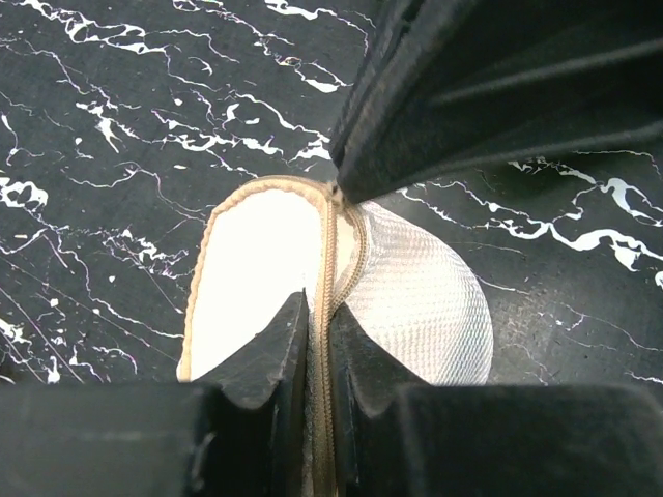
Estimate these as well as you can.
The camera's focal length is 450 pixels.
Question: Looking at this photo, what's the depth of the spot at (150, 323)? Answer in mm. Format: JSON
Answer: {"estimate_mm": 330}

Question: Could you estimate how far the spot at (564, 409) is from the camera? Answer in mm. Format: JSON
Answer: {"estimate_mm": 33}

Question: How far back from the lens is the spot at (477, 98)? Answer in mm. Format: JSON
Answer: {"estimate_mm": 105}

